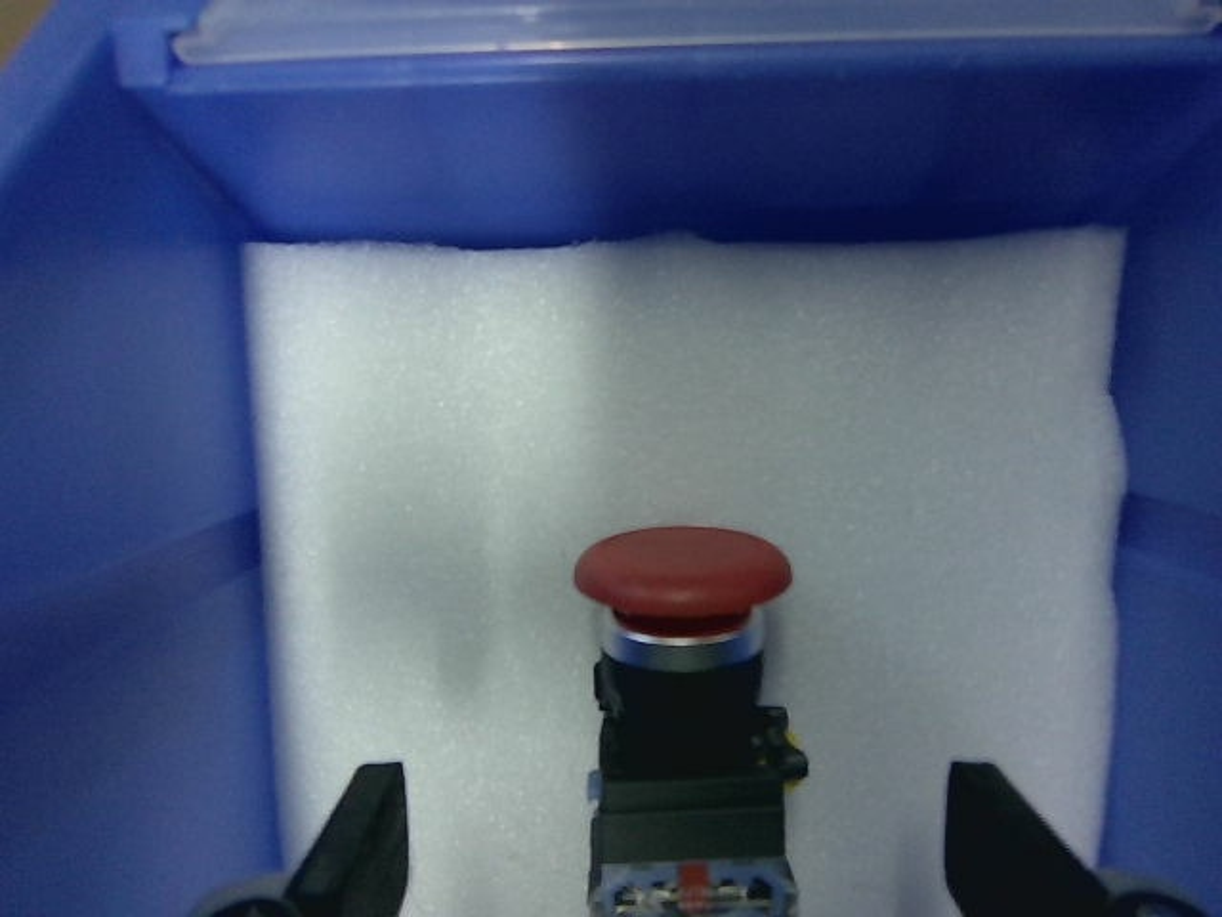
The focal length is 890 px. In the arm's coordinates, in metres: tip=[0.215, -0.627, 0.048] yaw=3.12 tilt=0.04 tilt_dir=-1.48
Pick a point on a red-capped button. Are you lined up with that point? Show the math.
Red-capped button: pixel (686, 707)
Going straight down, the gripper lands at: (684, 779)
Gap right in the picture: about 0.001 m
Gap up in the picture: about 0.016 m
Picture right, in the arm's axes = (cos(yaw), sin(yaw)) = (cos(3.12), sin(3.12)) = (-1.000, 0.022)
Picture up, in the arm's axes = (-sin(yaw), cos(yaw)) = (-0.022, -1.000)
Move = gap right * picture right + gap up * picture up = 0.001 * (-1.000, 0.022) + 0.016 * (-0.022, -1.000) = (-0.001, -0.016) m
New position = tip + move = (0.215, -0.627) + (-0.001, -0.016) = (0.214, -0.643) m
Length of the move = sqrt((-0.001)^2 + (-0.016)^2) = 0.016 m
Lined up (within 0.02 m)? 0.016 < 0.02, so yes
